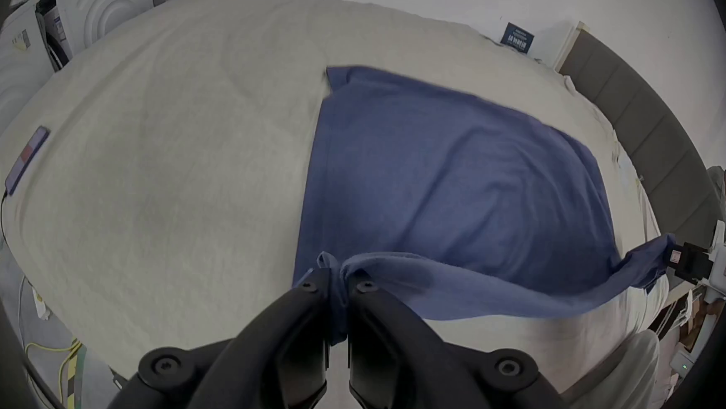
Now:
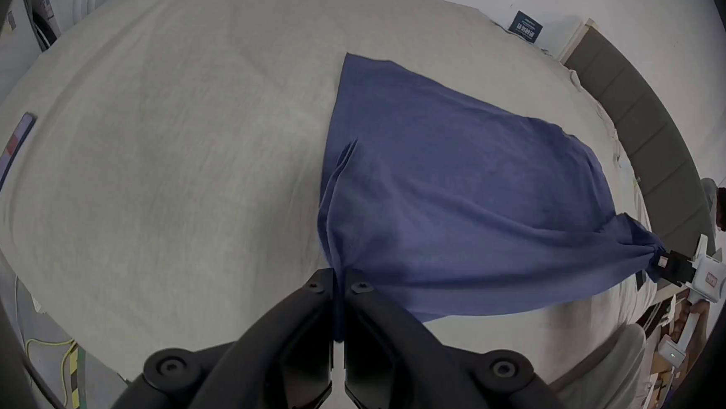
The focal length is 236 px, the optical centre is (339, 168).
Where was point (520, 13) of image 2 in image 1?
[510, 25]
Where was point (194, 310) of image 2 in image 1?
[169, 295]
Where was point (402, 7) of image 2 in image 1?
[388, 28]
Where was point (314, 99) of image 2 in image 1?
[289, 117]
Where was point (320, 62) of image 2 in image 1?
[299, 83]
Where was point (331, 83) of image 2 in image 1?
[307, 102]
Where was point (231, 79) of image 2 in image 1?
[219, 101]
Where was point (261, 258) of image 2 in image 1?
[229, 253]
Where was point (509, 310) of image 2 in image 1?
[485, 317]
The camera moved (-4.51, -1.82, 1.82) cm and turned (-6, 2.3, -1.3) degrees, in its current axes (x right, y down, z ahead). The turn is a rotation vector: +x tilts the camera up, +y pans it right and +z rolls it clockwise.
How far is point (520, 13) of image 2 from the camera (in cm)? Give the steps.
In image 1: (510, 25)
Lens distortion: too large to triangulate
Estimated depth ≈ 74.1 cm
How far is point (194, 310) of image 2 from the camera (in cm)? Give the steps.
In image 1: (169, 295)
Lens distortion: too large to triangulate
Estimated depth ≈ 14.0 cm
